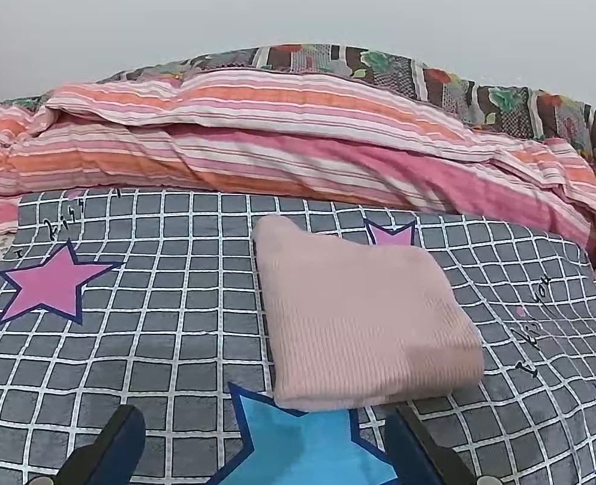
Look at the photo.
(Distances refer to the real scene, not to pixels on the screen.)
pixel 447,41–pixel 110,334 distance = 801 millimetres
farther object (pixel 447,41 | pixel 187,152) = Pixel 447,41
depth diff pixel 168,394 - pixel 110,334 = -51 millimetres
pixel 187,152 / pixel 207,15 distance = 371 millimetres
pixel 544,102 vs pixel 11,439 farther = Pixel 544,102
